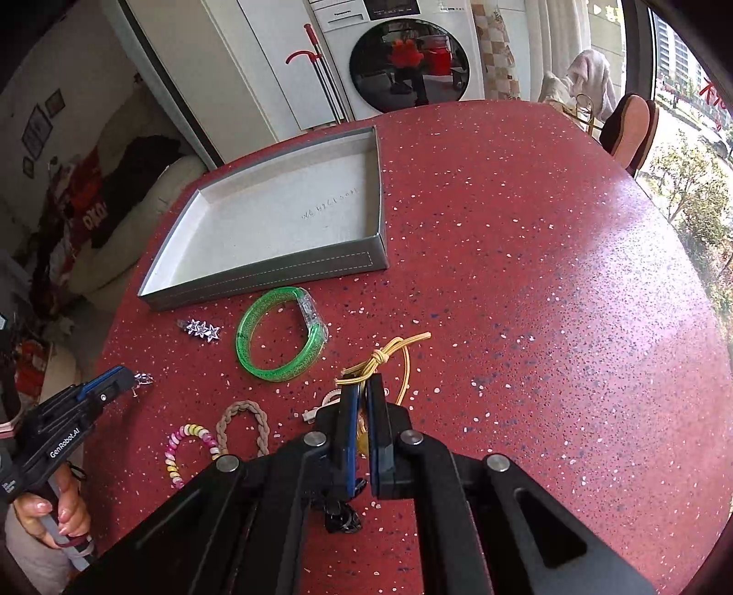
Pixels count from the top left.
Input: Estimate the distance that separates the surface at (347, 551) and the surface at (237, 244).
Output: about 28.7 centimetres
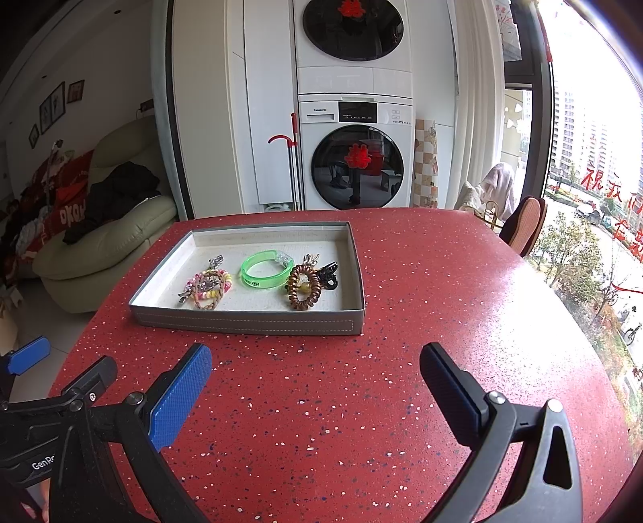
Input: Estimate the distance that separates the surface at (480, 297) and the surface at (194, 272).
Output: about 42.2 centimetres
